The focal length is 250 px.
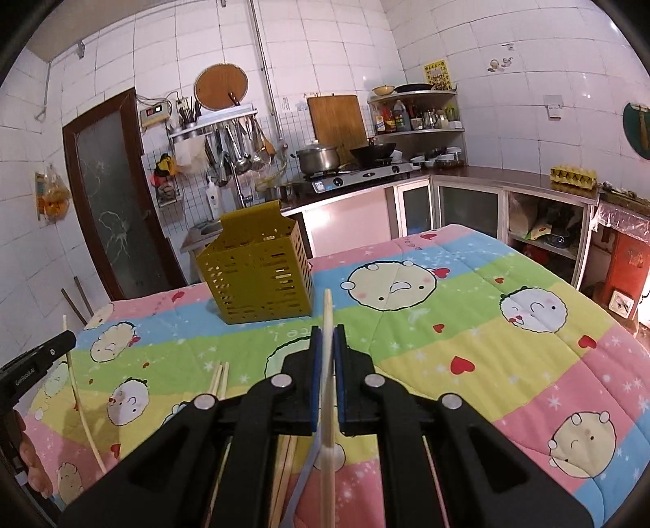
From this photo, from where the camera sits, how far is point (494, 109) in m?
1.243

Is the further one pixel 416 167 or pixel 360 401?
pixel 416 167

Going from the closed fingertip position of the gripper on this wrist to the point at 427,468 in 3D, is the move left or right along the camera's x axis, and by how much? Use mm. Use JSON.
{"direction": "right", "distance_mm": 22}

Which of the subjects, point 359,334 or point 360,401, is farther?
point 359,334

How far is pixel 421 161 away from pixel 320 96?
3.145 feet

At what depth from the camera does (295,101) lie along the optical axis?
59.58 inches

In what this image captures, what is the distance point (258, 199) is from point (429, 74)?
6.004ft

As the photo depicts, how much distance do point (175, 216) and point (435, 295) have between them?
1633 millimetres

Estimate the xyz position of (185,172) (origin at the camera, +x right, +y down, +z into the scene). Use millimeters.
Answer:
(-859, -574, 1275)

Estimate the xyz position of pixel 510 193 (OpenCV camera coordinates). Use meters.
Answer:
(0.975, -0.389, 1.019)

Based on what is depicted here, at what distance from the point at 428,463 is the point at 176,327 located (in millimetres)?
473

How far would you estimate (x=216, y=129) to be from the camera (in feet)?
4.281

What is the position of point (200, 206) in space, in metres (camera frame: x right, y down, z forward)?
(-0.835, -0.401, 1.479)

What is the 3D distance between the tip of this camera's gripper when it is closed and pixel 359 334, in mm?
191

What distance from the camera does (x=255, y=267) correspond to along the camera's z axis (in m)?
0.344

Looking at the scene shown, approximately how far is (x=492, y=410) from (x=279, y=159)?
5.619 feet

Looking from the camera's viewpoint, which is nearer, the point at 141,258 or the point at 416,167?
the point at 141,258

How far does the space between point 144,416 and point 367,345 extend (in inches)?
12.36

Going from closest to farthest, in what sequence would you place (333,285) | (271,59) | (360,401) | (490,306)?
(360,401), (490,306), (333,285), (271,59)

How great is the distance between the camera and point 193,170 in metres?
1.293

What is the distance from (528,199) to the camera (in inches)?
41.17

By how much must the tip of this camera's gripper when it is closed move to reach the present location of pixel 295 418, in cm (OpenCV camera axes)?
(-1.0, 0.7, -6.8)

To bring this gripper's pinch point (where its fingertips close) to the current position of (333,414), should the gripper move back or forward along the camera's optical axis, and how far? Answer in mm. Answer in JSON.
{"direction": "back", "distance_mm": 28}

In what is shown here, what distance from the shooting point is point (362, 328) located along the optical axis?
0.318 m

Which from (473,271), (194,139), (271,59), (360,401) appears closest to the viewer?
(360,401)

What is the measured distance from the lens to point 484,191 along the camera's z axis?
114.7 centimetres

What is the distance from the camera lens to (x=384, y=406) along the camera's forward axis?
62mm
